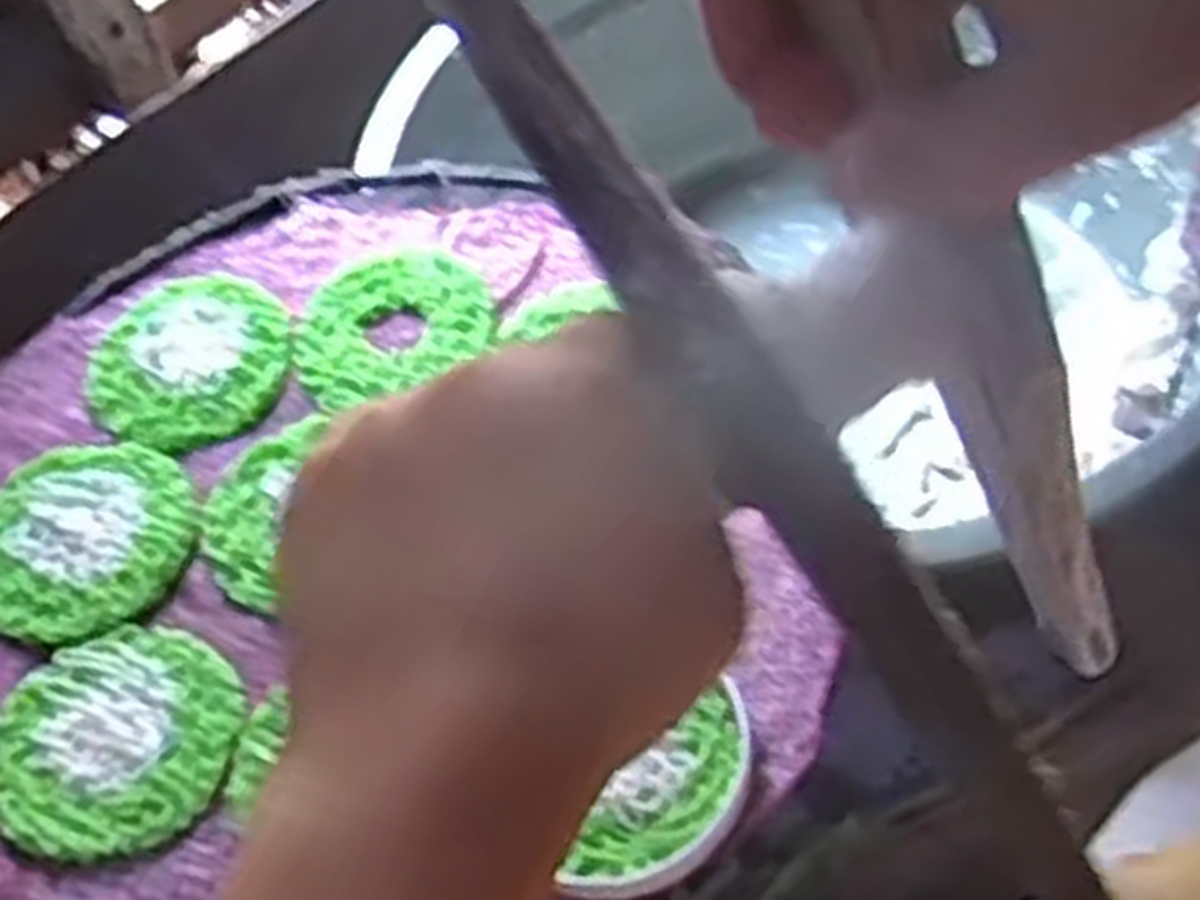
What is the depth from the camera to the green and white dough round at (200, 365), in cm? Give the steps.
Edges: (86, 365), (291, 365)
Real span across the view ~ 8.4 cm
Span in pixels = 291 - 86 = 205 px
Focal length ~ 1470 px
Distance from the camera = focal length * real span / span in pixels = 1470 * 8.4 / 205 = 60.2 cm
